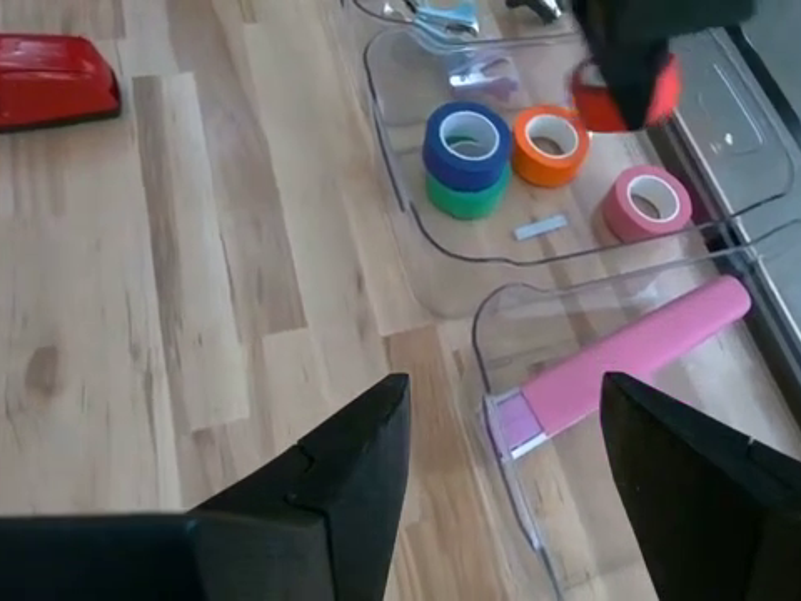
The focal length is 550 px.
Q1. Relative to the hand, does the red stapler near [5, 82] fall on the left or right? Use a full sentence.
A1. Relative to the end effector, the red stapler near [5, 82] falls on the left.

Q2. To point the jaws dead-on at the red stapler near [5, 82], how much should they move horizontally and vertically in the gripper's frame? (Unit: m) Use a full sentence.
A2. To center the red stapler near [5, 82] on the tool axis, the gripper moves 0.302 metres to the left and 0.066 metres up.

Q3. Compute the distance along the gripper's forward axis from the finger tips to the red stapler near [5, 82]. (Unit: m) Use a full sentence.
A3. Along the gripper's pointing direction, the red stapler near [5, 82] lies ahead of the fingertips by 0.277 metres.

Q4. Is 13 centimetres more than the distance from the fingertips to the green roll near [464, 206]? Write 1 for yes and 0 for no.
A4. 0

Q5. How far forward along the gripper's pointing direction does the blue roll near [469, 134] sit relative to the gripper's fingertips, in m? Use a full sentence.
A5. Projected onto the approach axis, the distance from the fingertips to the blue roll near [469, 134] comes to 0.313 metres.

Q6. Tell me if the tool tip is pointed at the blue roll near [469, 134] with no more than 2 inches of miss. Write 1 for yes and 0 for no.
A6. 1

